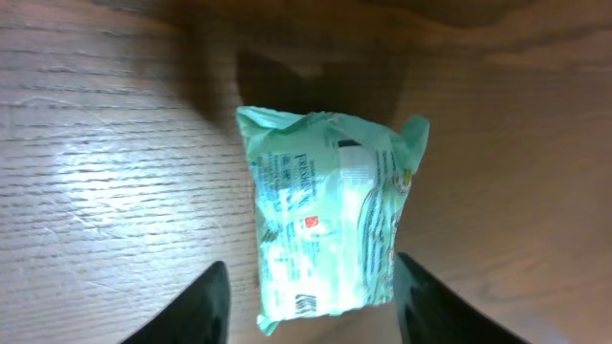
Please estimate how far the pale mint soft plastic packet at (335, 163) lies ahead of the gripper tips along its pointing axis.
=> 13 millimetres.
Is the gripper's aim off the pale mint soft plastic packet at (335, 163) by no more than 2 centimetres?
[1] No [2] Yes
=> [1] No
